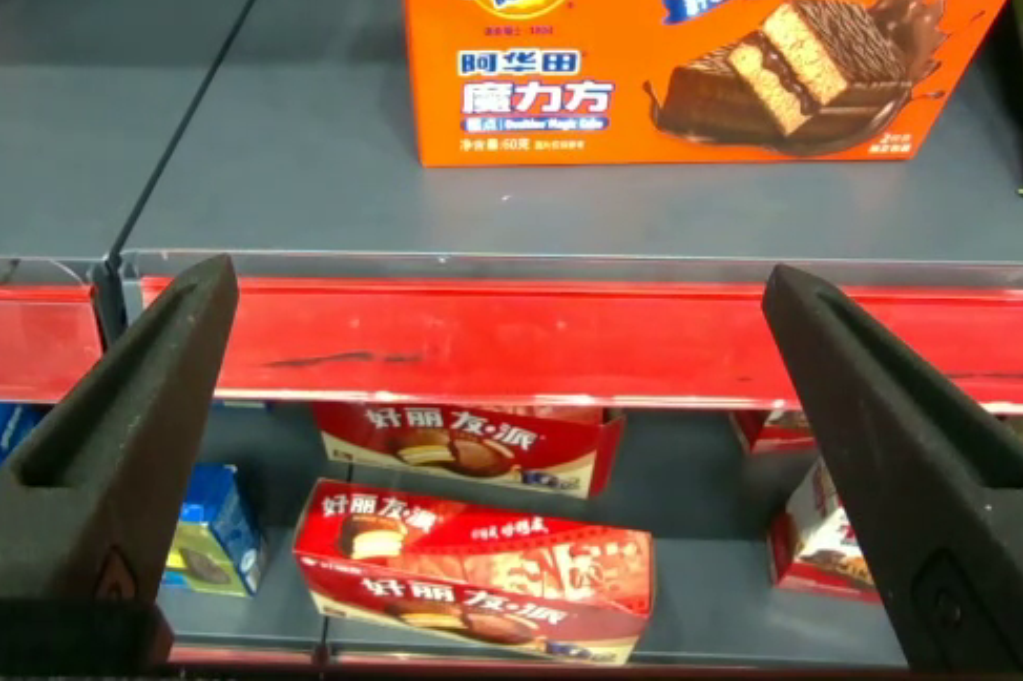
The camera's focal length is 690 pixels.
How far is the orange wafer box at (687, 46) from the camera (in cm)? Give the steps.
Physical size ≈ 17.6 cm
Endpoints: (408, 46), (977, 46)
Apparent size = 977 - 408 = 569 px
Depth = focal length × physical size / apparent size = 690 × 17.6 / 569 = 21.3 cm
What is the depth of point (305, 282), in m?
0.22
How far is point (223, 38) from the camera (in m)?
0.32
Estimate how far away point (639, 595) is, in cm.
45.5
